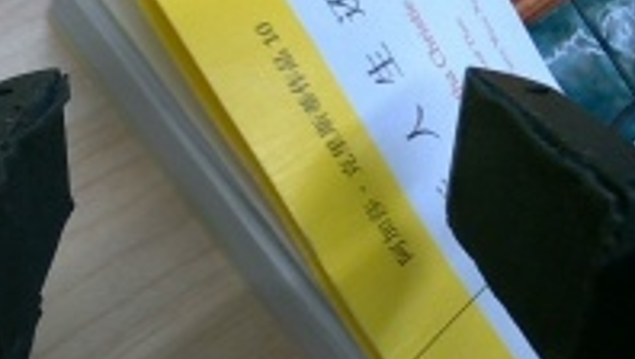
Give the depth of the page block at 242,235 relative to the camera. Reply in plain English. Its depth is about 0.12 m.
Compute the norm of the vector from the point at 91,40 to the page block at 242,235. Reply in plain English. Just about 0.05 m.
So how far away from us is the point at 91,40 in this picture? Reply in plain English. About 0.13 m from the camera.
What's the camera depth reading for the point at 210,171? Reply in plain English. I'd estimate 0.12 m.
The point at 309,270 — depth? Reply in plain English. I'd estimate 0.11 m.
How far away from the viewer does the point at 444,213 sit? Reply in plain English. Estimated at 0.12 m.
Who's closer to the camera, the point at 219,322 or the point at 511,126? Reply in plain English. The point at 511,126, it seems.
